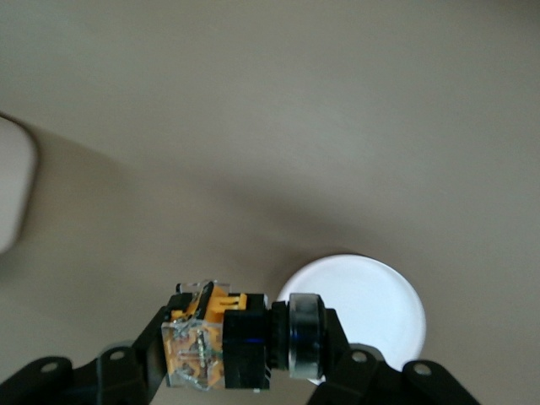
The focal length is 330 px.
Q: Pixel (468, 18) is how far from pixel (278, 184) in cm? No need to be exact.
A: Somewhere around 29 centimetres.
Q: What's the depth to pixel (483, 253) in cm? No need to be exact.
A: It's 40 centimetres away.
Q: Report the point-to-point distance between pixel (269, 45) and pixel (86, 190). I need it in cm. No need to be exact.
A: Estimated: 31 centimetres.
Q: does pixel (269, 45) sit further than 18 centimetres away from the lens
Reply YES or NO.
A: YES
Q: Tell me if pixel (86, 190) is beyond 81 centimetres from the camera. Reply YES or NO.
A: NO
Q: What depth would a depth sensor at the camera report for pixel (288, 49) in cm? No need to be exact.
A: It's about 39 centimetres away.
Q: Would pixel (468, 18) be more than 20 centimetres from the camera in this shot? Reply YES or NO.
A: YES
